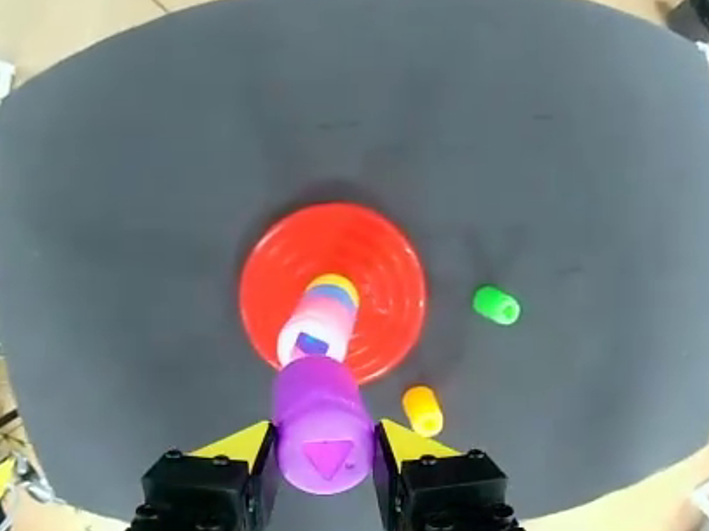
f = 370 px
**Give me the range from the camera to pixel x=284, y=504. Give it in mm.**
367 millimetres.

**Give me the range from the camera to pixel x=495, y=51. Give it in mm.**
321 millimetres.

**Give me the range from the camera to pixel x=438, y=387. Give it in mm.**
353 millimetres.

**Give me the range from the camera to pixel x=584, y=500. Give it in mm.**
370 millimetres.

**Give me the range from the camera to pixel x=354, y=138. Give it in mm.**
332 millimetres.

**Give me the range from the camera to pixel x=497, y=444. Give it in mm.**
360 millimetres.

